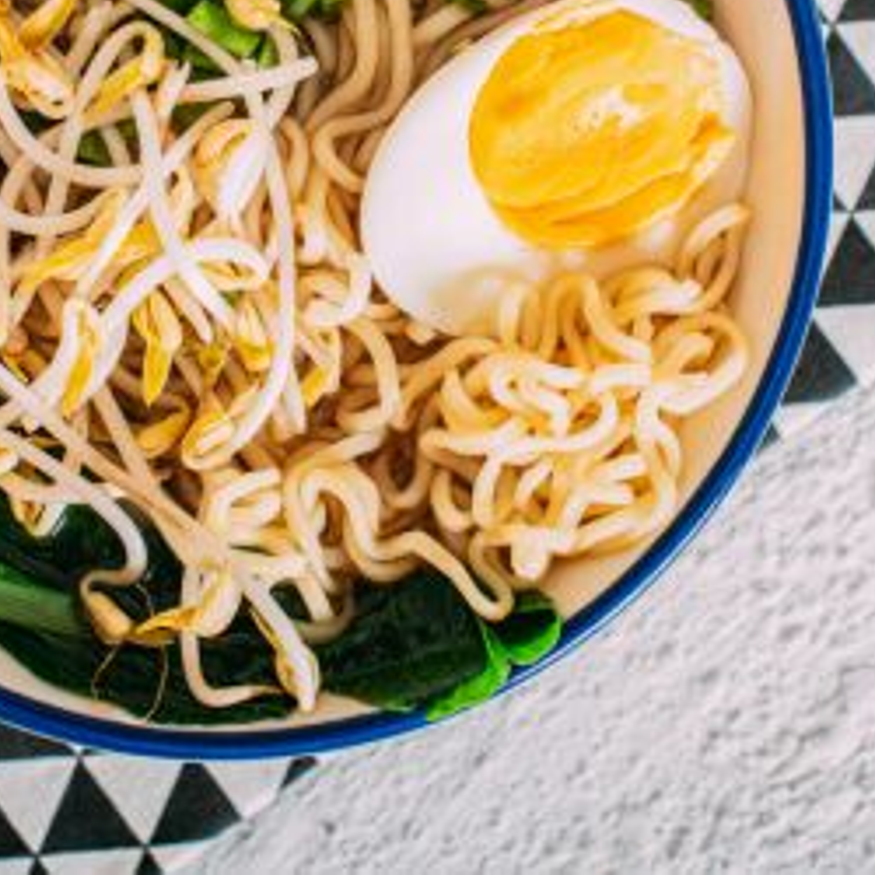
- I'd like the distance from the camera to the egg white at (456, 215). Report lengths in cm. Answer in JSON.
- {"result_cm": 44.4}
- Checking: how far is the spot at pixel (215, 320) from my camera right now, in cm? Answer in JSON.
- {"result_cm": 44.9}
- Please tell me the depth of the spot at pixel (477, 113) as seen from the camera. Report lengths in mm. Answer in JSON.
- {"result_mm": 438}
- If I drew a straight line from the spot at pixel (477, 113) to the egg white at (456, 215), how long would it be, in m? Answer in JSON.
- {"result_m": 0.016}
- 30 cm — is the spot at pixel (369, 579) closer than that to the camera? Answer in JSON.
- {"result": false}
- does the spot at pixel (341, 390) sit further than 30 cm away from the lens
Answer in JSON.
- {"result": true}
